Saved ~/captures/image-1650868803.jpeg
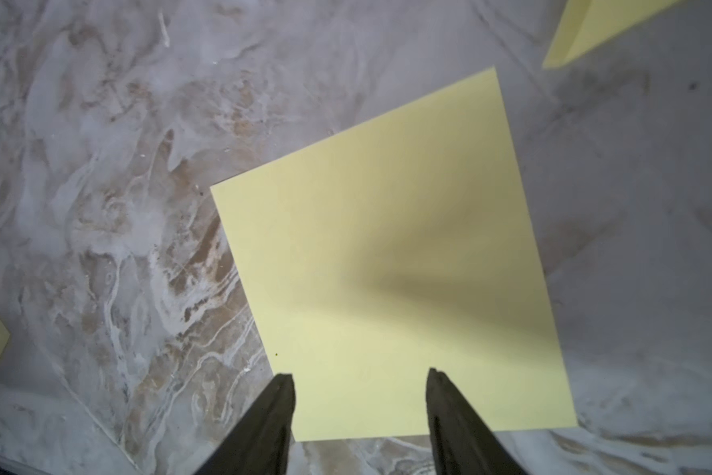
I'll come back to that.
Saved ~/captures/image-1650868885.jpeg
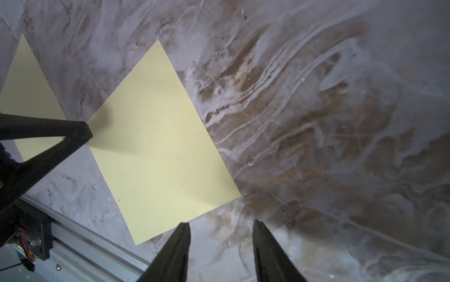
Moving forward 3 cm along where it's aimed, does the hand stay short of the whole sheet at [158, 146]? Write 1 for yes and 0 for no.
1
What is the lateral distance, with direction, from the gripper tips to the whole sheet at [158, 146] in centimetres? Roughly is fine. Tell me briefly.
Close to 6 cm left.
